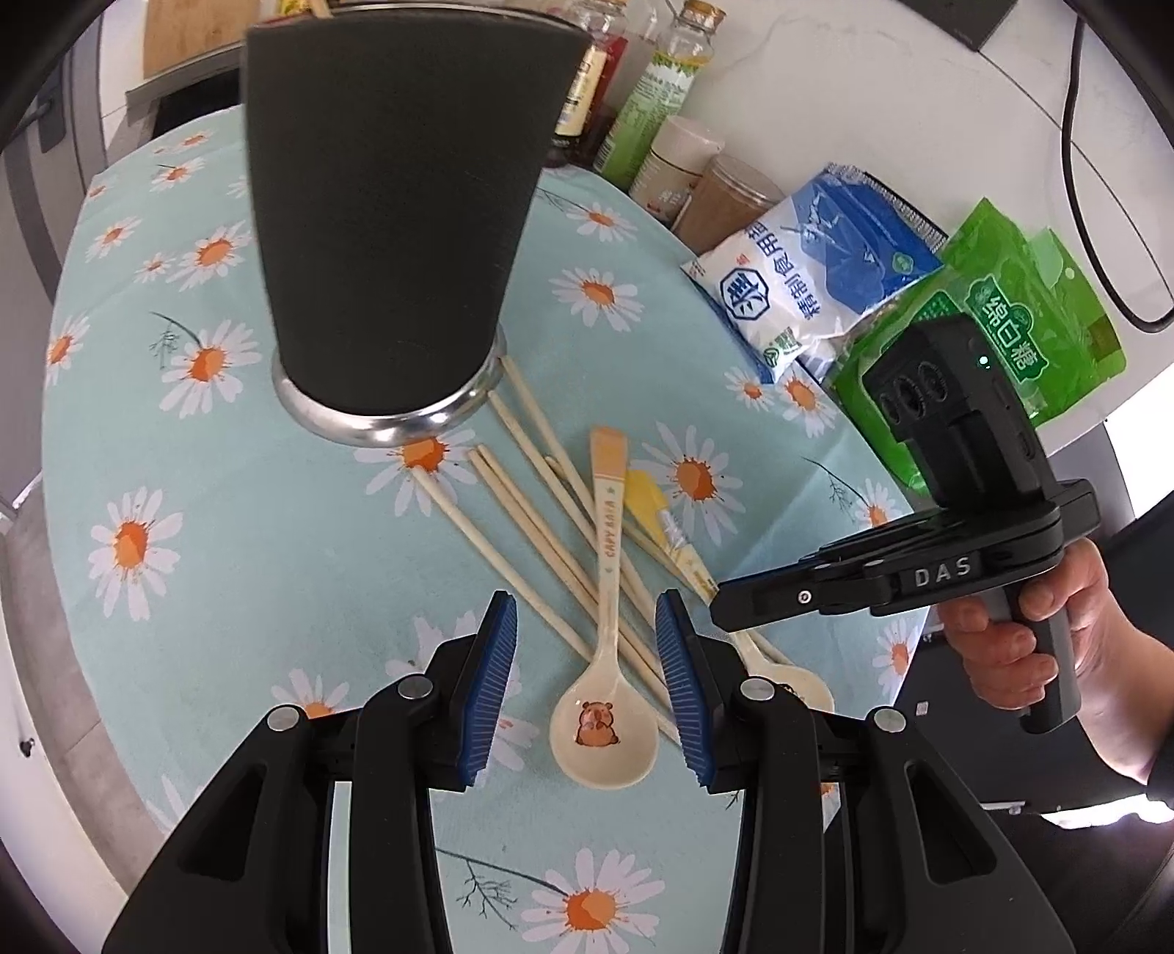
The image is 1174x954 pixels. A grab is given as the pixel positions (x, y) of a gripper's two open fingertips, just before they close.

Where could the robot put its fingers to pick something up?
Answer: [[566, 580], [637, 594]]

